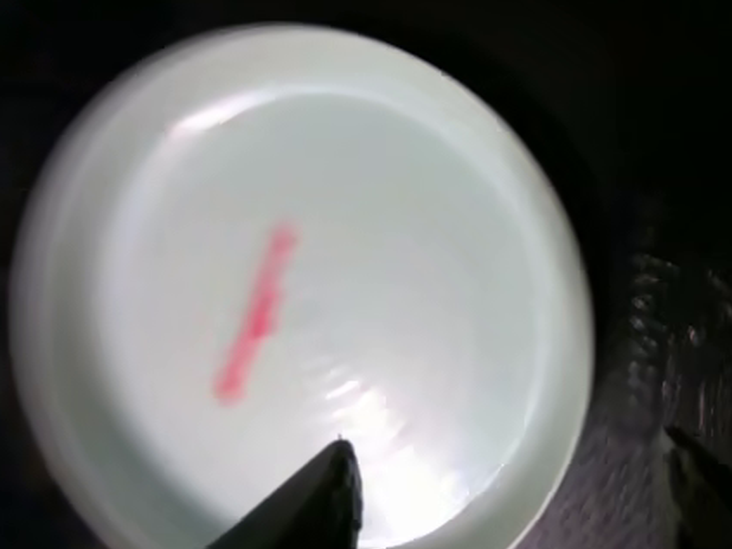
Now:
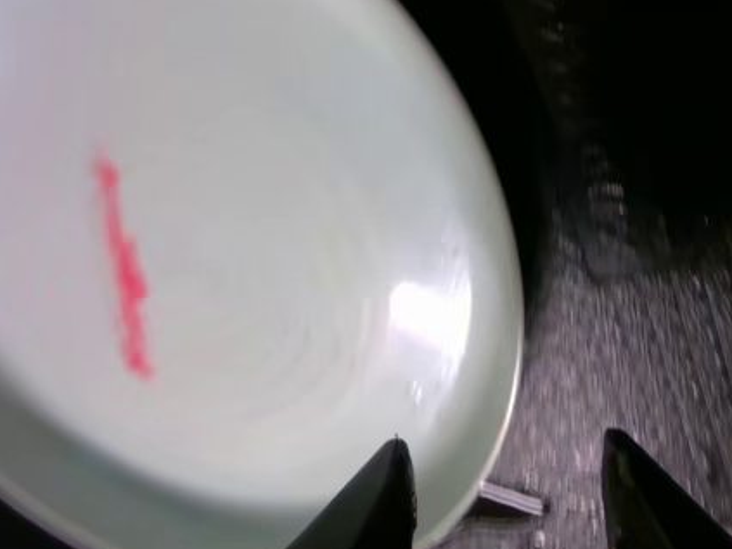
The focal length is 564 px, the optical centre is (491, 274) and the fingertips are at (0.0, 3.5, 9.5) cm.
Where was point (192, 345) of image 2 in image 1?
[283, 387]
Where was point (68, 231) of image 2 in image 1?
[227, 269]
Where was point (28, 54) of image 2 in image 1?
[268, 145]
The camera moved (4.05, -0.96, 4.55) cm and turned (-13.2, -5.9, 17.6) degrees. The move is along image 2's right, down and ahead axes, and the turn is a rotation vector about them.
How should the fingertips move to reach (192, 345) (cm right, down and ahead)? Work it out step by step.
Same point in image 1: (283, 387)
Lens distortion: small
Corrected for the turn = (283, 387) rotated by (13.2, 5.9, -17.6) degrees = (373, 302)
Shift in x = 373 - 192 = 181 px
Pixels from centre = 373 - 491 = -118 px
Depth = (focal length · move right - pixels from centre · move ahead) / shift = (564 · 4.05 - (-118) · 4.55) / 181 = (2284.2 - (-536.9)) / 181 = 2821.1 / 181 = 15.6 cm
Right of the camera = (x - centre x) · depth / focal length = (192 - 491) · 15.6 / 564 = -8.3 cm
Down from the camera = (y - centre y) · depth / focal length = (345 - 274) · 15.6 / 564 = 2.0 cm
Offset = (right, down, depth) - fingertips = (-8.3, 2.0, 15.6) - (0.0, 3.5, 9.5) = (-8.3, -1.5, 6.1) cm
Between the fingers? no
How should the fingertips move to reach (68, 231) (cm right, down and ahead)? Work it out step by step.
Same point in image 1: (227, 269)
Lens distortion: small
Corrected for the turn = (227, 269) rotated by (13.2, 5.9, -17.6) degrees = (282, 212)
Shift in x = 282 - 68 = 214 px
Pixels from centre = 282 - 491 = -209 px
Depth = (focal length · move right - pixels from centre · move ahead) / shift = (564 · 4.05 - (-209) · 4.55) / 214 = (2284.2 - (-950.95)) / 214 = 3235.15 / 214 = 15.1 cm
Right of the camera ≈ -11.5 cm
Down from the camera ≈ -1.2 cm
Offset = (right, down, depth) - fingertips = (-11.5, -1.2, 15.1) - (0.0, 3.5, 9.5) = (-11.5, -4.7, 5.6) cm
Between the fingers? no
